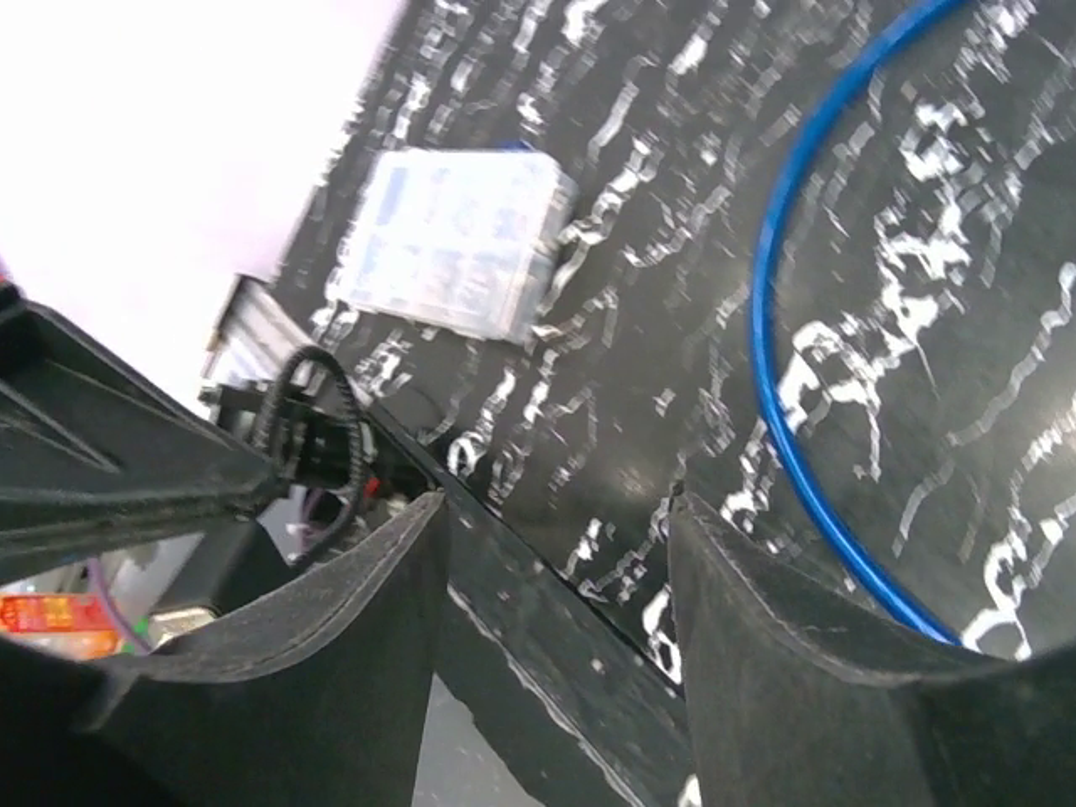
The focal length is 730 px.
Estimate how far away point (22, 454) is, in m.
0.173
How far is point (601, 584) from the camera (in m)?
0.458
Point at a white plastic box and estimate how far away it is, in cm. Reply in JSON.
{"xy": [463, 214], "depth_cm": 54.8}
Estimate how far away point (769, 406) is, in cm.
40.7
